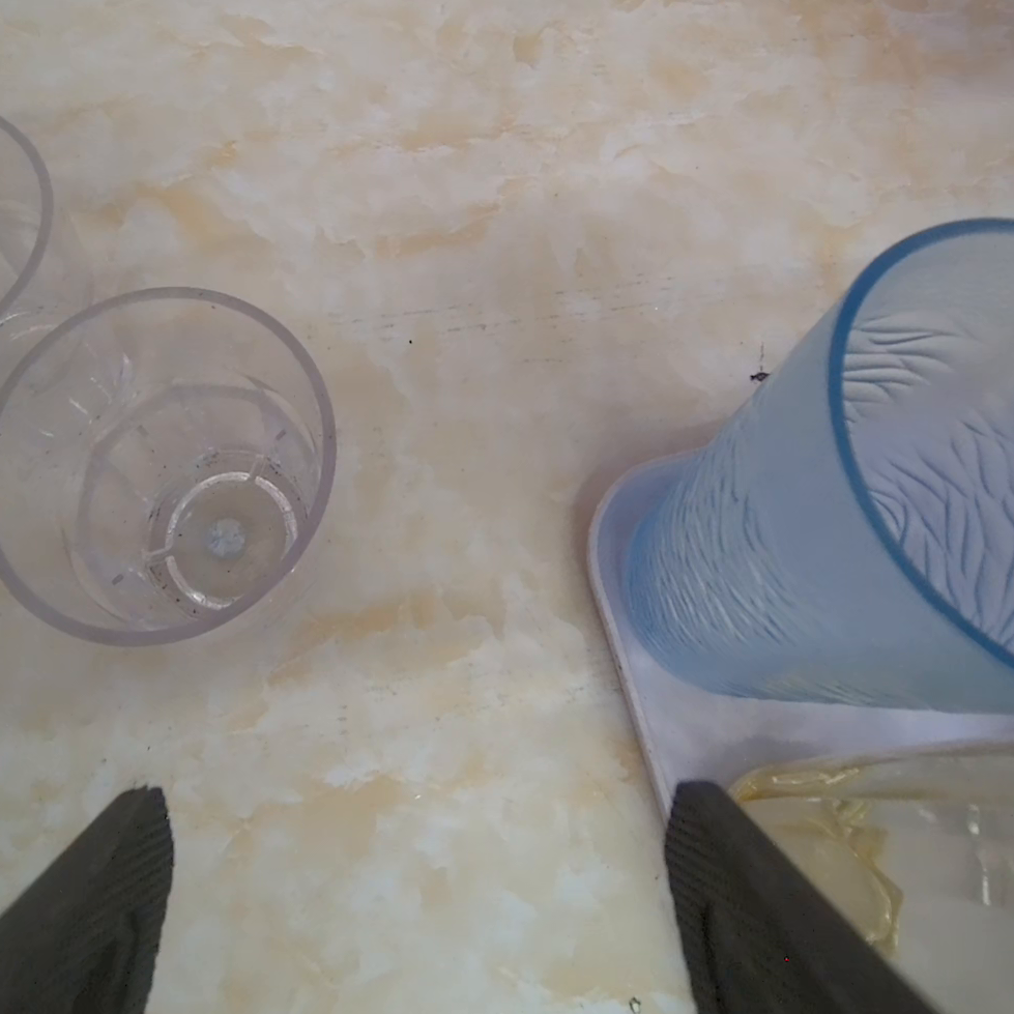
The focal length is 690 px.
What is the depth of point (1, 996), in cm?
6.0
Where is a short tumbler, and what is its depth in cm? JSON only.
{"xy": [1006, 509], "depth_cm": 16.7}
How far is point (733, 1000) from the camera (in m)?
0.08
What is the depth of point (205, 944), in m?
0.20
